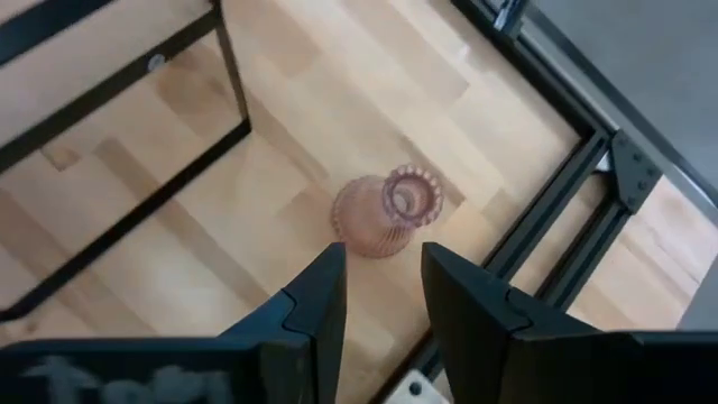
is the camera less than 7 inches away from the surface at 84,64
No.
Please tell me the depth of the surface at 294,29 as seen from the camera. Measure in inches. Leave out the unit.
12.6
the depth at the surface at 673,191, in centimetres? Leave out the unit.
36.6
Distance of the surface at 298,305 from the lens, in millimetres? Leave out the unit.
67
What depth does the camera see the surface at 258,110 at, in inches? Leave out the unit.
11.8
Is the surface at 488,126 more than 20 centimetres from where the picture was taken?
Yes.
